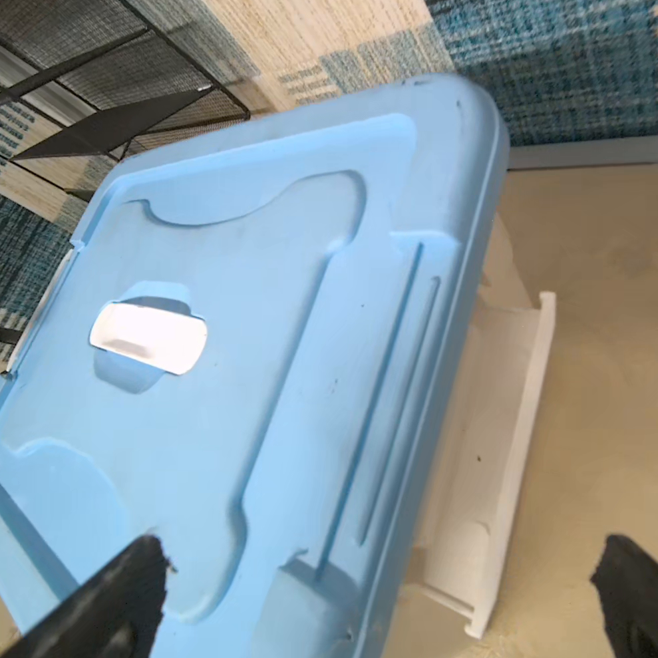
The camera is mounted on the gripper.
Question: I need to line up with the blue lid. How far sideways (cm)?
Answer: left 3.0 centimeters

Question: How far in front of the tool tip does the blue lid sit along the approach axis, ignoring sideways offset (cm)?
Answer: 11.5 centimeters

